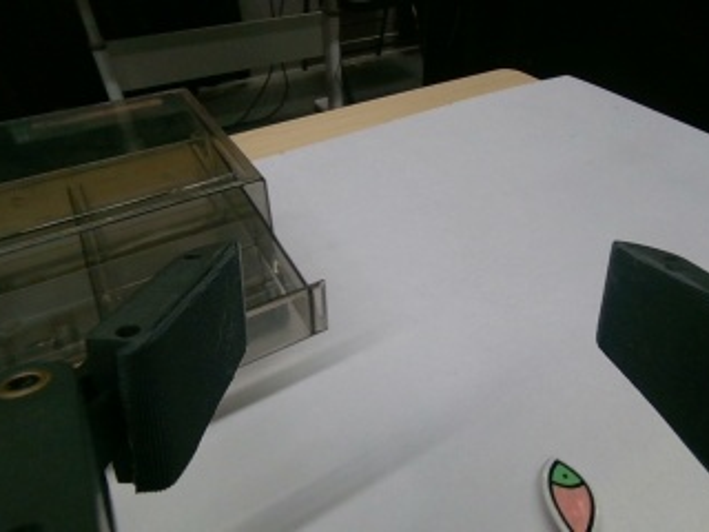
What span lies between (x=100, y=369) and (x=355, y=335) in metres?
0.21

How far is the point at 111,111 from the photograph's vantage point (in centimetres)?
30.1

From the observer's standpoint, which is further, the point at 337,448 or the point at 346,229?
the point at 346,229

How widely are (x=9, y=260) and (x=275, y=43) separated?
5.273 feet

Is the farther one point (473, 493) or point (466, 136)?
point (466, 136)

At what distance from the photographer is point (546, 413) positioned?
0.24 m

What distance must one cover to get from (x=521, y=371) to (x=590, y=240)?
141mm

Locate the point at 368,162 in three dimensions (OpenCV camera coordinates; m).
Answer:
(0.014, -0.091, 0.426)

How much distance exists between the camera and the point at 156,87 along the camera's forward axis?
1553 millimetres

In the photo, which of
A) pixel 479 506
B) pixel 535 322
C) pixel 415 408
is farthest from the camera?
pixel 535 322

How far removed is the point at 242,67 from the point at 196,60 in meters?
0.15

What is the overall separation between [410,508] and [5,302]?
19.1cm

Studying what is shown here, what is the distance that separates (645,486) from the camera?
0.690 ft

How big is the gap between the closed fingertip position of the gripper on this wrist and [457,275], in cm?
21.1

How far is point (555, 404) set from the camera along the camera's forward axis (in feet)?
0.80

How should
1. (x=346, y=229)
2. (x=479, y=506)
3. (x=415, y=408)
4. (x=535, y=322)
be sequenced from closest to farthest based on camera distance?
1. (x=479, y=506)
2. (x=415, y=408)
3. (x=535, y=322)
4. (x=346, y=229)

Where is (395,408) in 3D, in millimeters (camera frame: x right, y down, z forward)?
(21, 73, 243)

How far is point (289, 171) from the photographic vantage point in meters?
0.42

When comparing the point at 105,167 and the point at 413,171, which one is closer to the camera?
the point at 105,167

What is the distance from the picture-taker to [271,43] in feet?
5.30

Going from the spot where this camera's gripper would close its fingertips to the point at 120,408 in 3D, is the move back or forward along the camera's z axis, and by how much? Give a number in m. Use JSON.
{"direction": "back", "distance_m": 0.041}

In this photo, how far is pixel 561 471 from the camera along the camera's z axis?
217 mm

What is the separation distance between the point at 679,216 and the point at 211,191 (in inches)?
13.99

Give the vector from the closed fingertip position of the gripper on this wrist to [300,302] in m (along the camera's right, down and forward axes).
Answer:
(-0.039, 0.007, 0.073)

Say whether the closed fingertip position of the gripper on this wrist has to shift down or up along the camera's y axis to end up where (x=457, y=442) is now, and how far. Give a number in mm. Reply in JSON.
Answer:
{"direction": "down", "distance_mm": 79}

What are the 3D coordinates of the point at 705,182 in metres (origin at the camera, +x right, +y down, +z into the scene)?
(0.312, -0.074, 0.401)

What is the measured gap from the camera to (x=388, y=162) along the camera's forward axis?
0.43 meters
